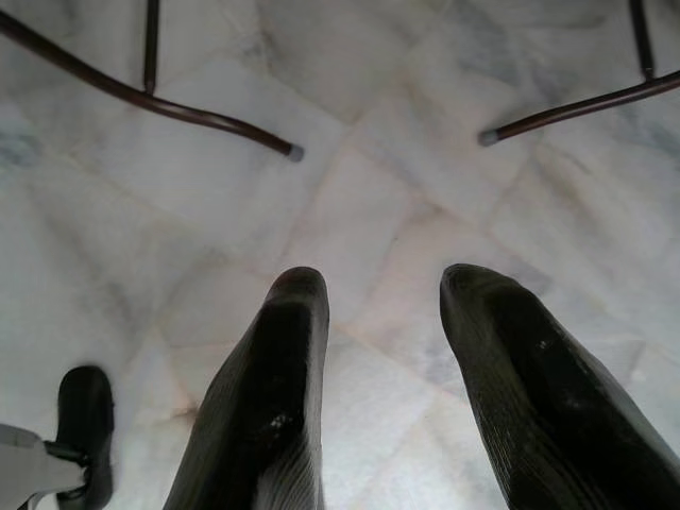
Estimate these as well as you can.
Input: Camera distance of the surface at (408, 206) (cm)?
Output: around 70.8 cm
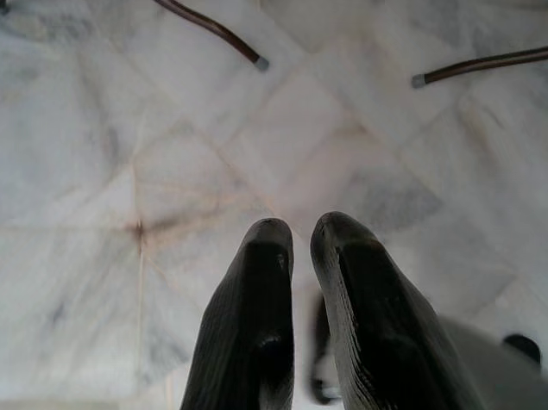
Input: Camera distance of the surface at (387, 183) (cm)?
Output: around 68.3 cm
